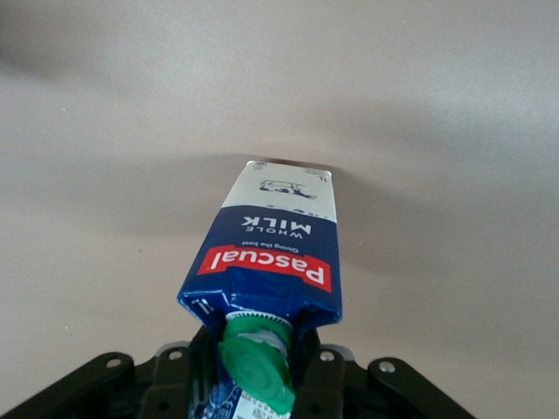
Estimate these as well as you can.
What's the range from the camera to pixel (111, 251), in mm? Roughly 377 millimeters from the viewpoint.
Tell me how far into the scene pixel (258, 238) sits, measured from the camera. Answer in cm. 15.9 centimeters, roughly.
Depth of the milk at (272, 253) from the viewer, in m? It's about 0.149 meters away.
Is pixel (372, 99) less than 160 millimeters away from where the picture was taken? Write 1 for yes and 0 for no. 0
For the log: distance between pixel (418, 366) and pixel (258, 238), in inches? 14.1 inches or so.
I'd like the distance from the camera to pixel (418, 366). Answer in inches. About 16.3 inches.
